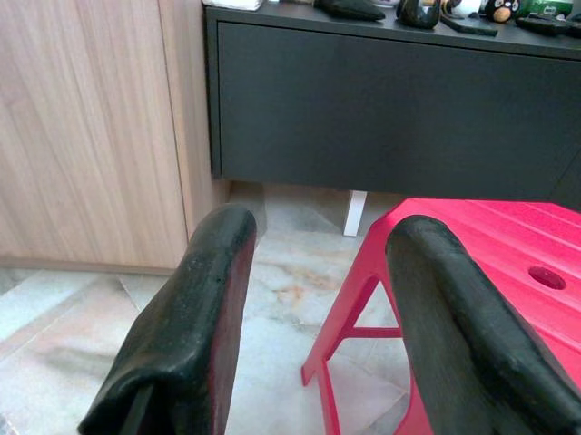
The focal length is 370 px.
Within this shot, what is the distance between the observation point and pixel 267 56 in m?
0.650

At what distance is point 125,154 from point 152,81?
0.137 meters

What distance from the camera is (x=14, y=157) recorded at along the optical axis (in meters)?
0.596

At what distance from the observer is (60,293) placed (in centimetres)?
78.3

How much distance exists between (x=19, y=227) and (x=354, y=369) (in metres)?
0.703

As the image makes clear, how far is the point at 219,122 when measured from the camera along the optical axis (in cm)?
72.7

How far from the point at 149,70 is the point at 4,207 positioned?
15.92 inches

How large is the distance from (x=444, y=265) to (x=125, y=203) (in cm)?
66.3

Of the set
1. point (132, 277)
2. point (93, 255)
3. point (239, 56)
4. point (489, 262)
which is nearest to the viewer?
point (489, 262)

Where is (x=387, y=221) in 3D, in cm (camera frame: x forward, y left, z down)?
(41.0, -11.1, 0.5)

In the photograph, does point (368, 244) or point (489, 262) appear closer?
point (489, 262)

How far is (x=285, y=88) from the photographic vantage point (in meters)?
0.685

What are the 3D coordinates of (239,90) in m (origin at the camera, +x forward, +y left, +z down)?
(0.688, 0.095, -0.242)

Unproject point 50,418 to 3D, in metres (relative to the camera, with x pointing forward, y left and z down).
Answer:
(0.595, 0.392, 0.331)

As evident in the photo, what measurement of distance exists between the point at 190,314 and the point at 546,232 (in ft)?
1.420

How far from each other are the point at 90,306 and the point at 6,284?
0.655 feet

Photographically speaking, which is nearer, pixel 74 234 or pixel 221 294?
pixel 221 294

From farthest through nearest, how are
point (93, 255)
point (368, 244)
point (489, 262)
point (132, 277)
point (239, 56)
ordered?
point (132, 277) → point (93, 255) → point (239, 56) → point (368, 244) → point (489, 262)

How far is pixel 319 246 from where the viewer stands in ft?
3.223

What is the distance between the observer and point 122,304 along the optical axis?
30.59 inches

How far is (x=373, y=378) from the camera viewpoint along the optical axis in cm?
69.9

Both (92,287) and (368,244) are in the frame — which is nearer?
(368,244)

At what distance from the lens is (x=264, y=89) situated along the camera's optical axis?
68.7 centimetres
